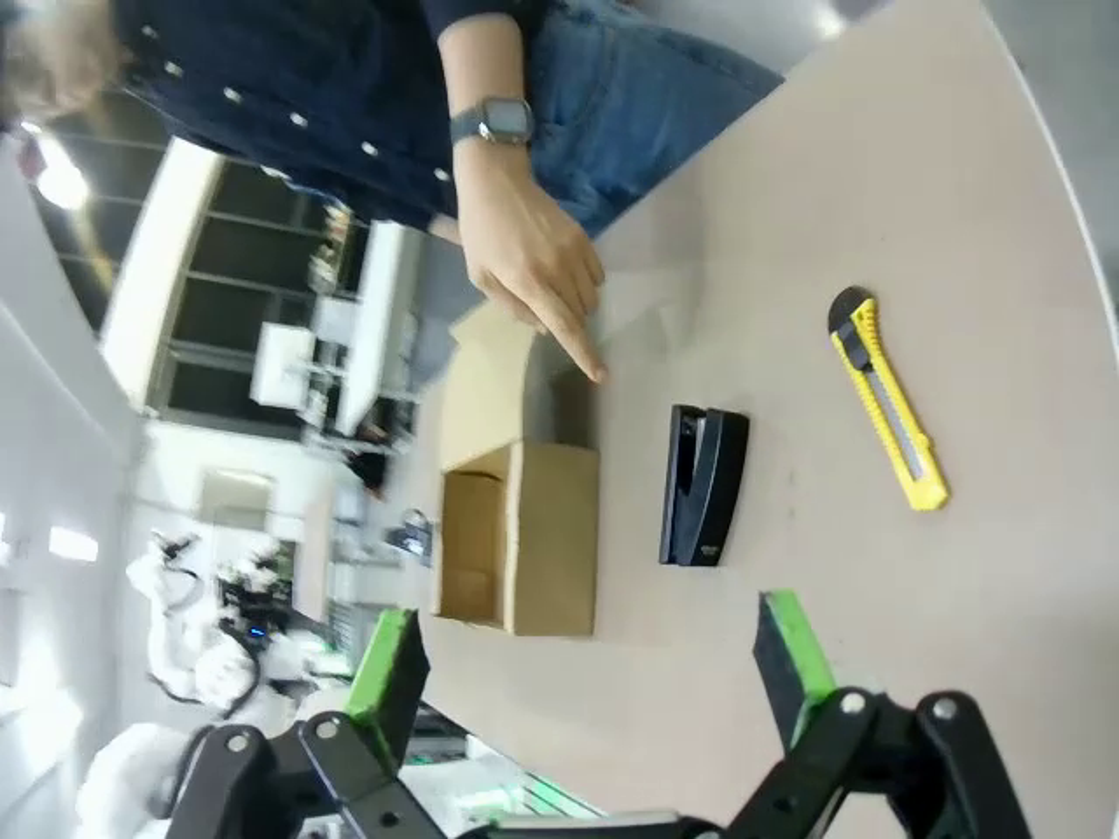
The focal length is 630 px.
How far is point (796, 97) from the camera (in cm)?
42.0
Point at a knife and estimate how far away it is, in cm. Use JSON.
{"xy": [890, 402], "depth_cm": 32.6}
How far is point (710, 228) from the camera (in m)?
0.504
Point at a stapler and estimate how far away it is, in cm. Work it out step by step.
Pixel: (703, 485)
Edge pixels: (698, 564), (711, 409)
Apparent size = sqrt((711 - 698)**2 + (564 - 409)**2) = 156 px
Actual size ~ 10.9 cm
Depth = focal length * actual size / apparent size = 630 * 10.9 / 156 = 44.0 cm
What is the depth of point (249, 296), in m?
5.846
